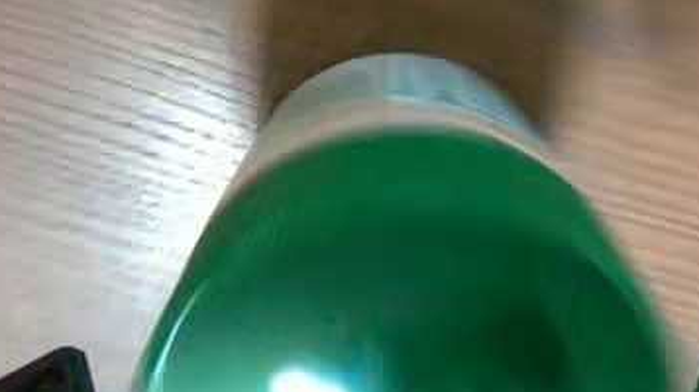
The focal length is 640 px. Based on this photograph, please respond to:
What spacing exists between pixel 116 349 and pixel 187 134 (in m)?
0.065

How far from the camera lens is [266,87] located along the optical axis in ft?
0.481

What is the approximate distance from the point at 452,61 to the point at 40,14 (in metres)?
0.092

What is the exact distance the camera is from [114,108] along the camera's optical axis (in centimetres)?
15.0

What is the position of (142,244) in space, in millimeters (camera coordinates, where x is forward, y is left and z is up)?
(163, 51, -12)

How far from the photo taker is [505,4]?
0.137 m

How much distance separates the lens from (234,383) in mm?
72

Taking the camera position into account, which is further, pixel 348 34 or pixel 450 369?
pixel 348 34

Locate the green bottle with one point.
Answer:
[405, 298]

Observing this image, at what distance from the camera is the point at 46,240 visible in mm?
164

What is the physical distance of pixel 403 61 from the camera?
0.139m

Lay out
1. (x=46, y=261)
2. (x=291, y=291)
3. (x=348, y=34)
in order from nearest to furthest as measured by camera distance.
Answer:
(x=291, y=291) → (x=348, y=34) → (x=46, y=261)

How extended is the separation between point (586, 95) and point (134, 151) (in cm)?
10.7

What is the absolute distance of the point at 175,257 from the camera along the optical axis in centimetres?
16.3

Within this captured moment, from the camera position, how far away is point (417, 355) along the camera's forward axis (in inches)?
2.77

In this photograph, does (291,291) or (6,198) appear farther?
(6,198)

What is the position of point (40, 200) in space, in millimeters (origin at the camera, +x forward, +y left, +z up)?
(160, 75, -1)

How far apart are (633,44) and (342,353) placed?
0.107 m
